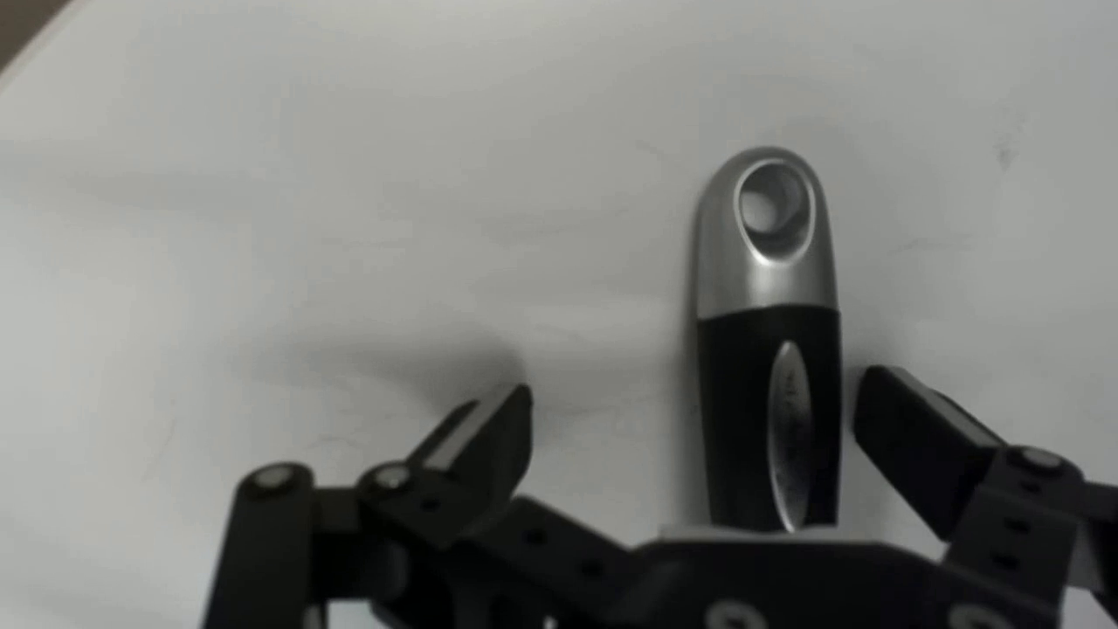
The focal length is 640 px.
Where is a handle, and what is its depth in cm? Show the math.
Location: (770, 350)
Opposite edges: (703, 420), (840, 416)
Size in the image = √((840 - 703)² + (420 - 416)²) = 137 px
Actual size ≈ 2.9 cm
Depth = focal length × actual size / size in the image = 640 × 2.9 / 137 = 13.5 cm
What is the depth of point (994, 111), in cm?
14.1
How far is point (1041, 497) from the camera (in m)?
0.106
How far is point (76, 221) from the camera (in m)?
0.126
